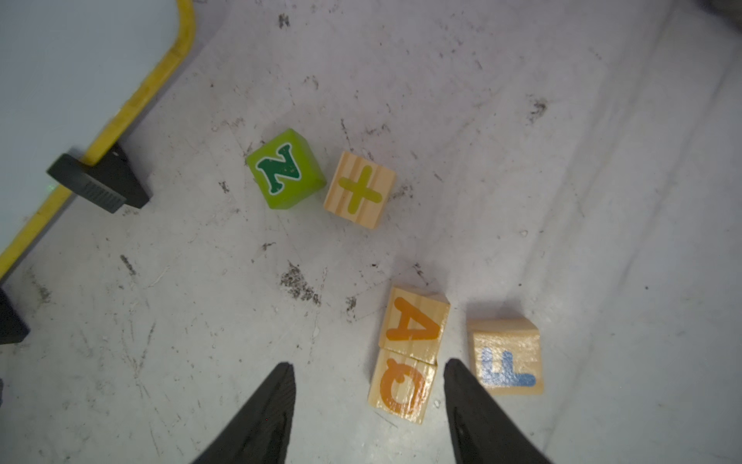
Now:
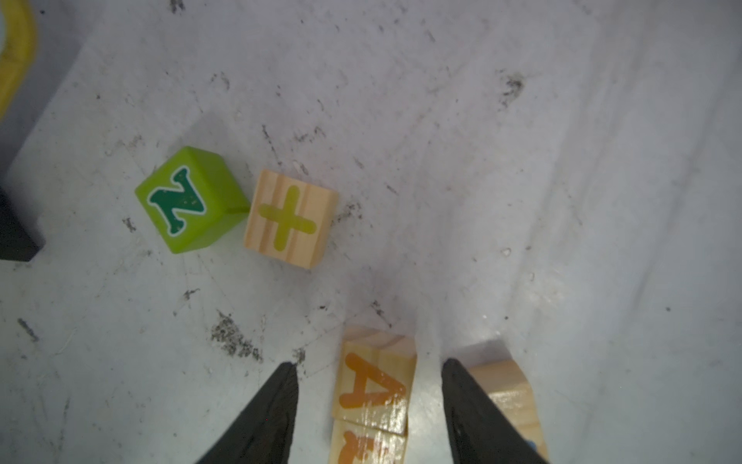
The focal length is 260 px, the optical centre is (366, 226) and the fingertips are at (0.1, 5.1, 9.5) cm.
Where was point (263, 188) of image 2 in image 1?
[344, 165]
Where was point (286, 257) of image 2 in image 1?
[356, 219]
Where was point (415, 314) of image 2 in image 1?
[447, 276]
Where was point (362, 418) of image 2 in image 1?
[403, 349]
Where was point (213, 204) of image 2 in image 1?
[306, 173]
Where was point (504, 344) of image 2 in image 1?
[516, 305]
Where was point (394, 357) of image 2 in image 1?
[432, 303]
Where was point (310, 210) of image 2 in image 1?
[379, 185]
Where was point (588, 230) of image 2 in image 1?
[588, 221]
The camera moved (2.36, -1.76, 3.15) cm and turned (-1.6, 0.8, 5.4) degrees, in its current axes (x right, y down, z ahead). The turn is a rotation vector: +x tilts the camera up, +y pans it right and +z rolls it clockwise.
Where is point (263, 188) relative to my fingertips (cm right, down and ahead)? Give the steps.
In image 1: (344, 165)
Lens distortion: small
Corrected for the turn = (344, 165) rotated by (1.6, -0.8, -5.4) degrees = (334, 160)
Shift in x = 334 − 263 = 71 px
Pixels from centre = 334 − 366 = -32 px
Depth = (focal length × move right − pixels from centre × move ahead) ÷ shift = (260 × 2.36 − (-32) × 3.15) ÷ 71 = (613.6 − (-100.8)) ÷ 71 = 714.4 ÷ 71 = 10.1 cm
Right of the camera = (x − centre x) × depth ÷ focal length = (263 − 366) × 10.1 ÷ 260 = -4.0 cm
Down from the camera = (y − centre y) × depth ÷ focal length = (188 − 226) × 10.1 ÷ 260 = -1.5 cm
From the fingertips = (right, down, depth) − fingertips = (-4.0, -1.5, 10.1) − (0.1, 5.1, 9.5) = (-4.1, -6.6, 0.6) cm
Is that point where the fingertips would close? no
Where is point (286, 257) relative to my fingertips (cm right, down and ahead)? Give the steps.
In image 1: (356, 219)
Lens distortion: small
Corrected for the turn = (356, 219) rotated by (1.6, -0.8, -5.4) degrees = (351, 213)
Shift in x = 351 − 286 = 65 px
Pixels from centre = 351 − 366 = -15 px
Depth = (focal length × move right − pixels from centre × move ahead) ÷ shift = (260 × 2.36 − (-15) × 3.15) ÷ 65 = (613.6 − (-47.25)) ÷ 65 = 660.85 ÷ 65 = 10.2 cm
Right of the camera = (x − centre x) × depth ÷ focal length = (286 − 366) × 10.2 ÷ 260 = -3.1 cm
Down from the camera = (y − centre y) × depth ÷ focal length = (257 − 226) × 10.2 ÷ 260 = 1.2 cm
From the fingertips = (right, down, depth) − fingertips = (-3.1, 1.2, 10.2) − (0.1, 5.1, 9.5) = (-3.2, -3.9, 0.7) cm
Is that point where the fingertips would close? no
